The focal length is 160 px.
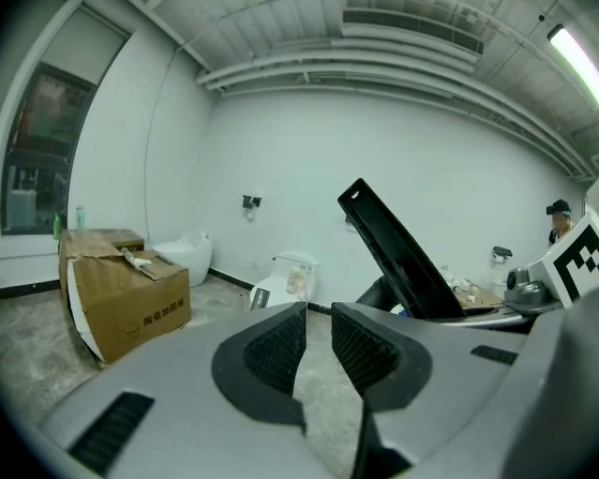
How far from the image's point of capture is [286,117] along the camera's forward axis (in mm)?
1551

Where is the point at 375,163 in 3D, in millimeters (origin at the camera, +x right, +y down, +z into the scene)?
(736, -741, 1364)

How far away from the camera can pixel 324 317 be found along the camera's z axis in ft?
5.222

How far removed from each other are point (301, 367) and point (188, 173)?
2429 millimetres

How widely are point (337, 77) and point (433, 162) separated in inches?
55.92

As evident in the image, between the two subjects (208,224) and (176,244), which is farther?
(208,224)

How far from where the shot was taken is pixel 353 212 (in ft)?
0.668

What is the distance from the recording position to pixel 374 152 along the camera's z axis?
1352mm

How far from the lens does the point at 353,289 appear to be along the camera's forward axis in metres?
1.570

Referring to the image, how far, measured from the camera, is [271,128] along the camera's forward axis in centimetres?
161.4

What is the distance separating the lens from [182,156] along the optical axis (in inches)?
66.64

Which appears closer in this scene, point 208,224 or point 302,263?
point 302,263

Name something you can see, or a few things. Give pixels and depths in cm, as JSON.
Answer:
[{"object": "slanted black bar", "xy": [401, 256], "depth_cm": 15.3}]

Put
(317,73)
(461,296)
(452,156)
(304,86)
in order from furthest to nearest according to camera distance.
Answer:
1. (304,86)
2. (317,73)
3. (452,156)
4. (461,296)

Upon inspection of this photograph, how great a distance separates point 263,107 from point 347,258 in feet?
6.705

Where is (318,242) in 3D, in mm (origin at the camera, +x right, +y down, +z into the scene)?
(192, 33, 1611)

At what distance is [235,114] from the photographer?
1.732 m

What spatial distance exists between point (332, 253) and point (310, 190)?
677 millimetres
